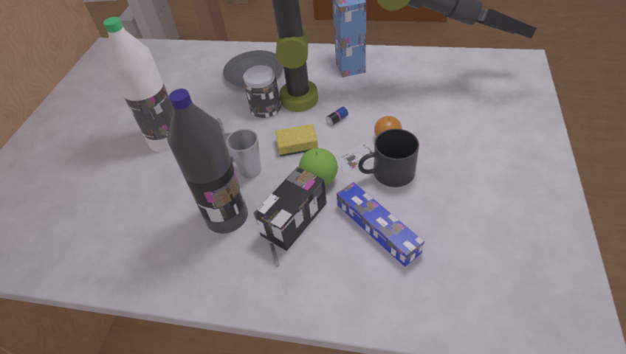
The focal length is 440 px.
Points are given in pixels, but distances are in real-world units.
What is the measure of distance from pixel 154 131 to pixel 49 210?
0.276 metres

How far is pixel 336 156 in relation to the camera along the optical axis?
38.27 inches

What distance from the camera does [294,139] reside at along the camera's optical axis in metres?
0.975

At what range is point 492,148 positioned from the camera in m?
0.950

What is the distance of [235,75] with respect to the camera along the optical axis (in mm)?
1193

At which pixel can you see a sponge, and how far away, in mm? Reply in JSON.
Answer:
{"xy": [296, 139], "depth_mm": 973}

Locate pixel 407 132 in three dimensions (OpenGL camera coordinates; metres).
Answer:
(0.192, 0.091, -0.889)

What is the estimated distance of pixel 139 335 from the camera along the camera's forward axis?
1555 millimetres

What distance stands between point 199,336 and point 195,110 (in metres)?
1.106

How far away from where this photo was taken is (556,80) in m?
2.266

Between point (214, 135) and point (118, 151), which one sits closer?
point (214, 135)

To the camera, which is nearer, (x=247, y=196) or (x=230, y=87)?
(x=247, y=196)

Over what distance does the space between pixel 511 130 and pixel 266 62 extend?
0.662m

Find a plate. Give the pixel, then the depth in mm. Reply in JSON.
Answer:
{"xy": [247, 61], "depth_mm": 1232}

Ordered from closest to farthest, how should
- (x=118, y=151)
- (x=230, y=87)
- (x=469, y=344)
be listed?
(x=469, y=344) → (x=118, y=151) → (x=230, y=87)

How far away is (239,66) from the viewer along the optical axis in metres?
1.222

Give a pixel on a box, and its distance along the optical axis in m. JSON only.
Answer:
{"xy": [291, 208], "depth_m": 0.793}

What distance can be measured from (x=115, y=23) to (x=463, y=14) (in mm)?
688

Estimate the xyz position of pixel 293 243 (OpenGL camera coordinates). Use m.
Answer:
(-0.037, -0.126, -0.833)

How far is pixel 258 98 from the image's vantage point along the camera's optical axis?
102.5 cm
